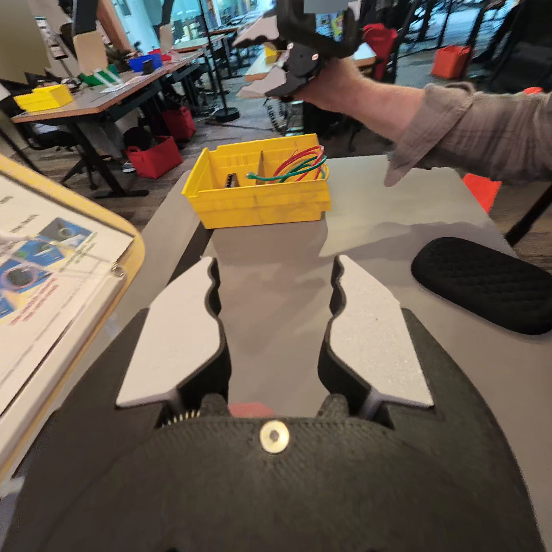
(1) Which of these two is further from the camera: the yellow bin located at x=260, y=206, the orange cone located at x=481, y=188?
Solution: orange cone
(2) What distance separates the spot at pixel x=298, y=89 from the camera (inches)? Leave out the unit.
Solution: 13.6
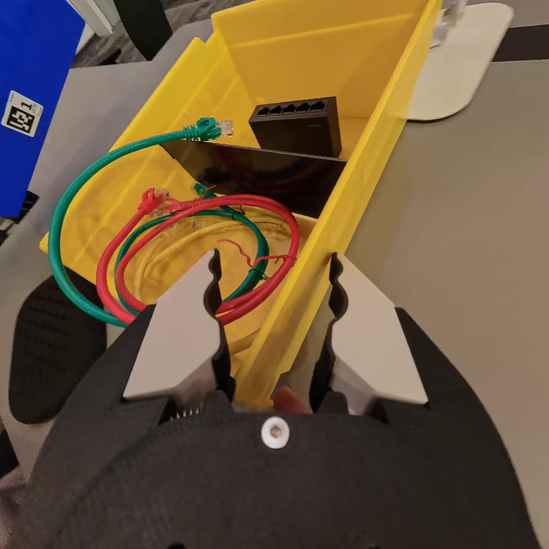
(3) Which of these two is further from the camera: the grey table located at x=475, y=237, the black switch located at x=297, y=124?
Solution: black switch
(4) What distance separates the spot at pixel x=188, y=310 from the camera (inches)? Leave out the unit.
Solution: 3.4
